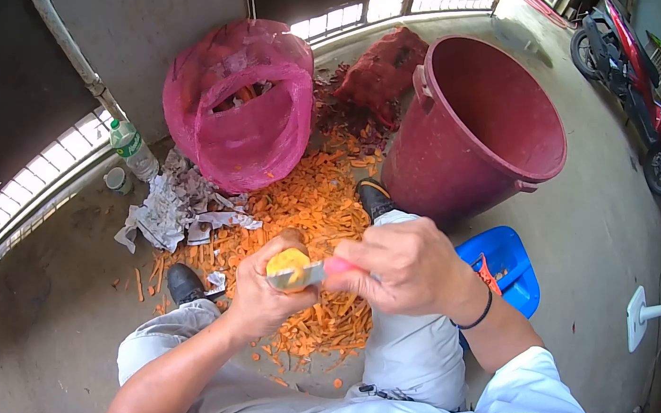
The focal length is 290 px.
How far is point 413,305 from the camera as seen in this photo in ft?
0.819

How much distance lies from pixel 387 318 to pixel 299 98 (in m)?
0.520

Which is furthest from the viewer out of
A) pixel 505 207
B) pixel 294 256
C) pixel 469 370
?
pixel 505 207

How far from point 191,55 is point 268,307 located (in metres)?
0.704

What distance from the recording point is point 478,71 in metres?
0.793

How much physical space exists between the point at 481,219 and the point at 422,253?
0.969 m

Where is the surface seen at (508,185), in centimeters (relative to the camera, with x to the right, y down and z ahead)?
(40.3, -4.4, 56.3)

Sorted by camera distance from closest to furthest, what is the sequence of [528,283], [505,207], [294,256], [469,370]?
[294,256] < [469,370] < [528,283] < [505,207]

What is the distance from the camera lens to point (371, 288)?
0.260m

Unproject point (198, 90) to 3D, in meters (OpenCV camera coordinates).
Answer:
(-0.347, -0.309, 0.671)

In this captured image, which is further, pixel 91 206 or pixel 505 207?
pixel 505 207

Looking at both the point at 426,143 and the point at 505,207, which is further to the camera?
the point at 505,207

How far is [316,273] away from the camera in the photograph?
10.68 inches

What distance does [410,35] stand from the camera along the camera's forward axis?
3.964ft

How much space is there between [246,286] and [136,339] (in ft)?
0.799

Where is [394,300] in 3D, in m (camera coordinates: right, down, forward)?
(0.059, 0.084, 0.249)

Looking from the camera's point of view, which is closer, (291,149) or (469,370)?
(469,370)

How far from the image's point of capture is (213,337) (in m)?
0.281

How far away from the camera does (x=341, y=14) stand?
1.154m

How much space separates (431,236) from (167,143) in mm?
1071

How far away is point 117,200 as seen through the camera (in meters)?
0.862

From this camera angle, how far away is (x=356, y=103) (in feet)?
3.646

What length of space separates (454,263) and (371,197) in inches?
26.25
